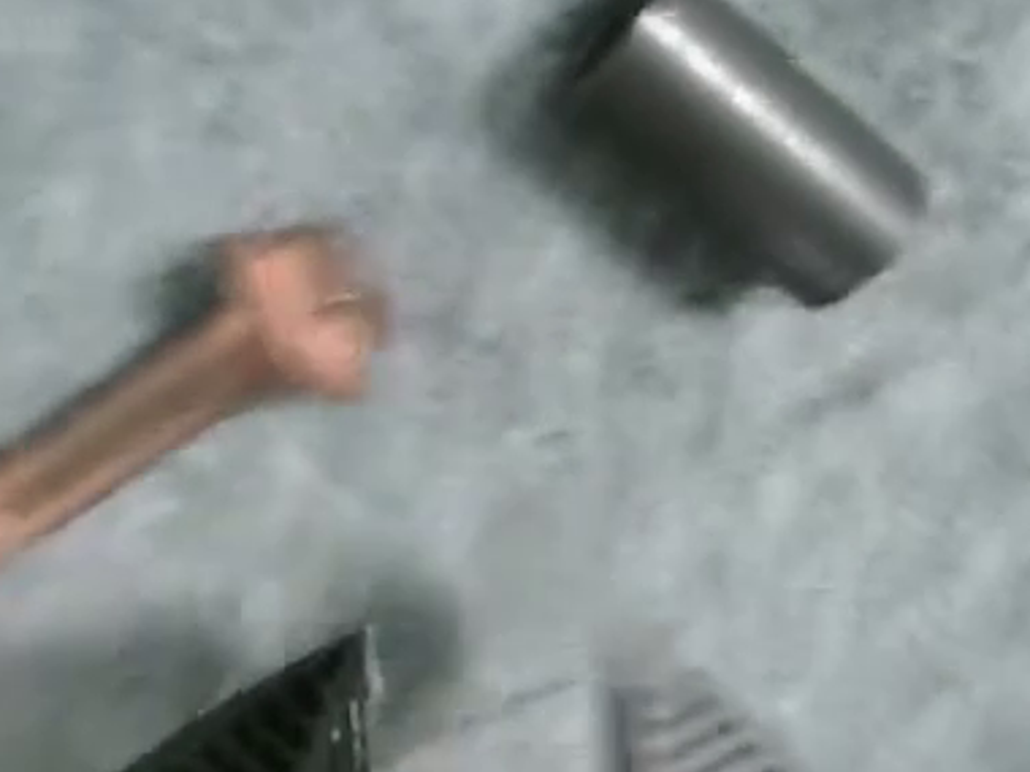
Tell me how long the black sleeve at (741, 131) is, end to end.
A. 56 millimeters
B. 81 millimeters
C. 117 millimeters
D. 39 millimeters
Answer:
D.
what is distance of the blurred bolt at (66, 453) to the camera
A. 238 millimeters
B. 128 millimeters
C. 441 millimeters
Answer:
B.
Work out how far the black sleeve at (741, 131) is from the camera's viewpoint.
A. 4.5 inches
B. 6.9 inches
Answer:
A.
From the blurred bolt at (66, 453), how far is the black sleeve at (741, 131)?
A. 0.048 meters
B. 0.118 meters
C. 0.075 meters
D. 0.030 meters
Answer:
C.
